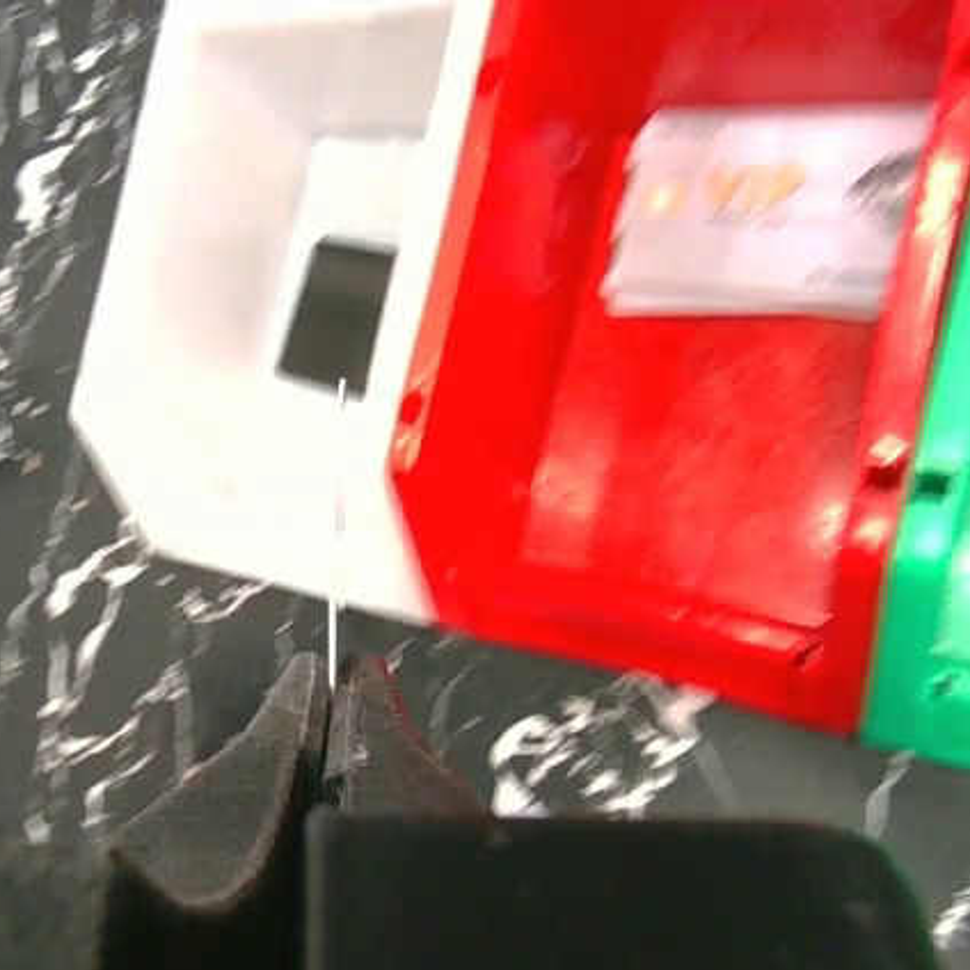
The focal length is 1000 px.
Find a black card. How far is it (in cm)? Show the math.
Location: (337, 312)
Edge pixels: (318, 388), (354, 244)
Size in the image = √((354 − 318)² + (388 − 244)²) = 148 px
True size ≈ 5.5 cm
Distance = focal length × true size / size in the image = 1000 × 5.5 / 148 = 37.2 cm
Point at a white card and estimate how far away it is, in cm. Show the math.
Location: (765, 213)
Edge pixels: (763, 317), (767, 109)
Size in the image = √((767 − 763)² + (317 − 109)²) = 208 px
True size ≈ 6.1 cm
Distance = focal length × true size / size in the image = 1000 × 6.1 / 208 = 29.3 cm
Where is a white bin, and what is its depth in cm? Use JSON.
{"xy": [204, 346], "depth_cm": 34.8}
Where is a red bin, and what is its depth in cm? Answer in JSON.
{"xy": [698, 458], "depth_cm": 29.3}
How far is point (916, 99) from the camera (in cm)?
26.1
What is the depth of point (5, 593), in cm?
44.2
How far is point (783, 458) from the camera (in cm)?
28.2
